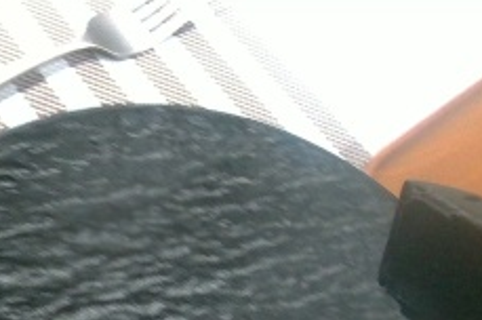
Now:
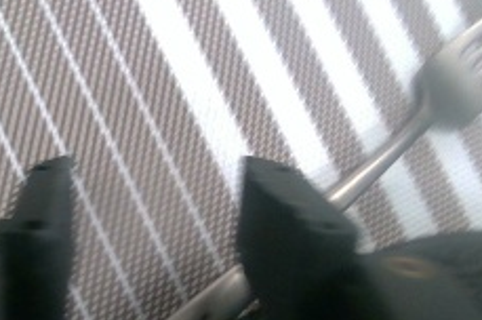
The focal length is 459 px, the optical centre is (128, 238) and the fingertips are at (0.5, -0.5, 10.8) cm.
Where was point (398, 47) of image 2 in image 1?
[70, 4]
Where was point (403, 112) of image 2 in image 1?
[69, 36]
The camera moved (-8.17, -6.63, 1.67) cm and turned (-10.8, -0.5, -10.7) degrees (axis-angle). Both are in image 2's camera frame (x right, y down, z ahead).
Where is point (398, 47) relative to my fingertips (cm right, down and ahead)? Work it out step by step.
Same point in image 1: (70, 4)
Lens distortion: small
Without the rotation = (70, 4) rotated by (10.8, 0.5, 10.7) degrees = (126, -125)
Parallax in x = 126 - 398 = -272 px
Pixels from centre = 126 - 128 = -2 px
Depth = (focal length · move right - pixels from centre · move ahead) / parallax = (459 · (-8.17) - (-2) · 1.67) / (-272) = (-3750.03 - (-3.34)) / (-272) = -3746.69 / (-272) = 13.8 cm
Right of the camera = (x - centre x) · depth / focal length = (398 - 128) · 13.8 / 459 = 8.1 cm
Down from the camera = (y - centre y) · depth / focal length = (47 - 238) · 13.8 / 459 = -5.7 cm
From the fingertips = (right, down, depth) - fingertips = (8.1, -5.7, 13.8) - (0.5, -0.5, 10.8) = (7.6, -5.2, 3.0) cm
Between the fingers? no
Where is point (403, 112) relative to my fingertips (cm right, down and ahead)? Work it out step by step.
Same point in image 1: (69, 36)
Lens distortion: small
Without the rotation = (69, 36) rotated by (10.8, 0.5, 10.7) degrees = (118, -86)
Parallax in x = 118 - 403 = -285 px
Pixels from centre = 118 - 128 = -10 px
Depth = (focal length · move right - pixels from centre · move ahead) / parallax = (459 · (-8.17) - (-10) · 1.67) / (-285) = (-3750.03 - (-16.7)) / (-285) = -3733.33 / (-285) = 13.1 cm
Right of the camera = (x - centre x) · depth / focal length = (403 - 128) · 13.1 / 459 = 7.8 cm
Down from the camera = (y - centre y) · depth / focal length = (112 - 238) · 13.1 / 459 = -3.6 cm
From the fingertips = (right, down, depth) - fingertips = (7.8, -3.6, 13.1) - (0.5, -0.5, 10.8) = (7.3, -3.1, 2.3) cm
Between the fingers? no
